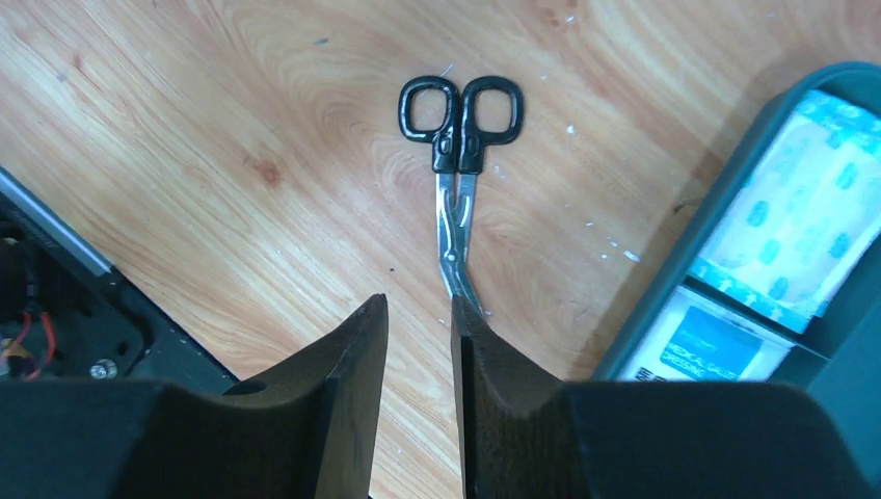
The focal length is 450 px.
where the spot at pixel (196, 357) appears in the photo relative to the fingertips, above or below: below
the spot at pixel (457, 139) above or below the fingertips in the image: above
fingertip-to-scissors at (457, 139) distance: 0.107m
